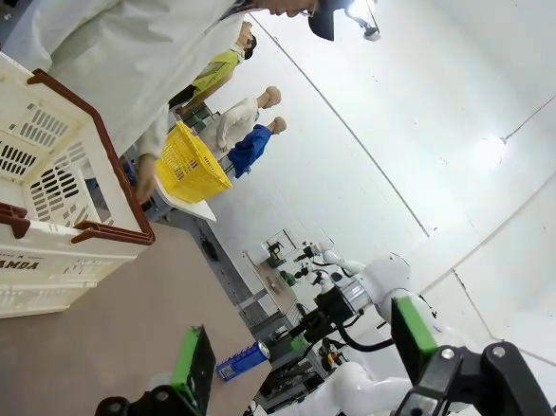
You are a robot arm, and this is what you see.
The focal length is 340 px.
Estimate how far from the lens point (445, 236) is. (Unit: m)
4.06 meters
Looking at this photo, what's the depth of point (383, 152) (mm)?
4276 millimeters
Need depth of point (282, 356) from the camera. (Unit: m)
2.71 meters
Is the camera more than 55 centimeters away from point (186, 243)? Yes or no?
yes
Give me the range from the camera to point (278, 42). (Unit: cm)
468 centimeters
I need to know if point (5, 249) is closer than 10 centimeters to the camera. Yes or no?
no
